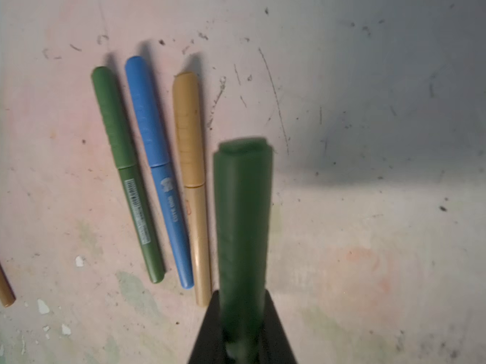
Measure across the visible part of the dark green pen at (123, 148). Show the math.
Real size ~ 14.0 cm
Edge pixels: (100, 66), (160, 280)
Apparent size = sqrt((160 - 100)**2 + (280 - 66)**2) = 222 px
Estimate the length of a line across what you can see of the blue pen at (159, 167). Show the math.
Real size ~ 14.0 cm
Edge pixels: (133, 56), (188, 288)
Apparent size = sqrt((188 - 133)**2 + (288 - 56)**2) = 238 px
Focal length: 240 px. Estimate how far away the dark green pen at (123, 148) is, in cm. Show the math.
Distance from the camera = focal length * real size / apparent size = 240 * 14.0 / 222 = 15.1 cm
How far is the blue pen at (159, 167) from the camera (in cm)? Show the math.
Distance from the camera = focal length * real size / apparent size = 240 * 14.0 / 238 = 14.1 cm
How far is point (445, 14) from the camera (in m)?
0.094
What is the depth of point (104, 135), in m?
0.174
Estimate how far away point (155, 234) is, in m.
0.177
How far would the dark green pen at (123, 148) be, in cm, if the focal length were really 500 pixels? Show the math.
Distance from the camera = focal length * real size / apparent size = 500 * 14.0 / 222 = 31.5 cm
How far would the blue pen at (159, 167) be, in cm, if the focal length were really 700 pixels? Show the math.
Distance from the camera = focal length * real size / apparent size = 700 * 14.0 / 238 = 41.2 cm
